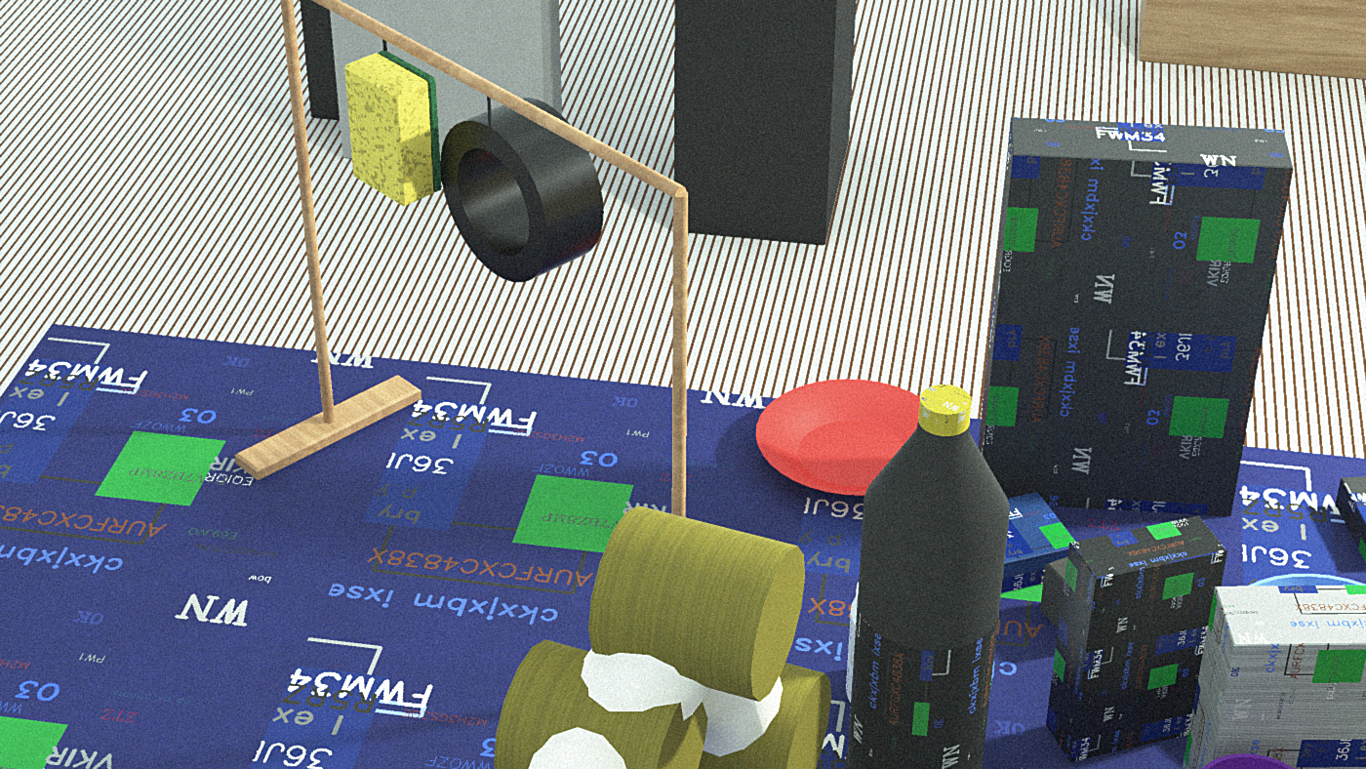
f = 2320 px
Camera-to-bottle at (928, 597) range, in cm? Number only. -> 139
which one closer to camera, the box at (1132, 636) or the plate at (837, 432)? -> box
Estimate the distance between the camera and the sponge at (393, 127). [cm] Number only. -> 153
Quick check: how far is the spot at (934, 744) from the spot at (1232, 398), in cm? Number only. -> 41
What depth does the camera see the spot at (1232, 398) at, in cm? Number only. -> 171
